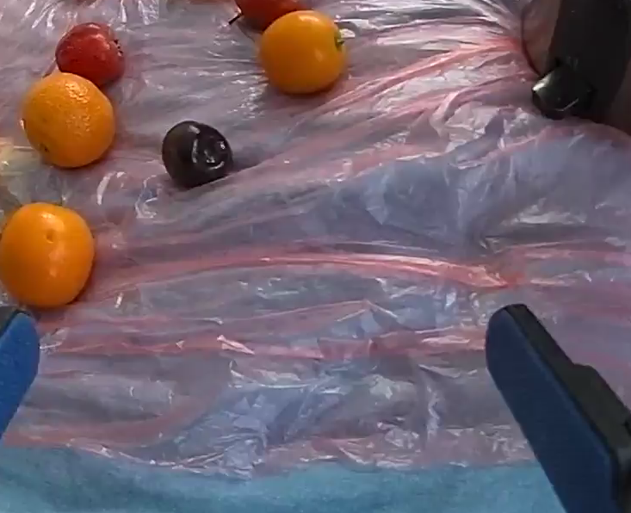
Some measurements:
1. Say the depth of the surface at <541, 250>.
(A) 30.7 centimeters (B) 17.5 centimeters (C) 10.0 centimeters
B
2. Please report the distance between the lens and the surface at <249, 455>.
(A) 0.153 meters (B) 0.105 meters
A
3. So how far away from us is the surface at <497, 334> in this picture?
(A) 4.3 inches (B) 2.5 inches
A
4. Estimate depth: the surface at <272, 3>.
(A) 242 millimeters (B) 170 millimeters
A
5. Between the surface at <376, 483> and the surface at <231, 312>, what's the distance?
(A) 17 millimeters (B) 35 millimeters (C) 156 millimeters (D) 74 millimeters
D
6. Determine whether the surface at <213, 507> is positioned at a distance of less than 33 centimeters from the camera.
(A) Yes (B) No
A
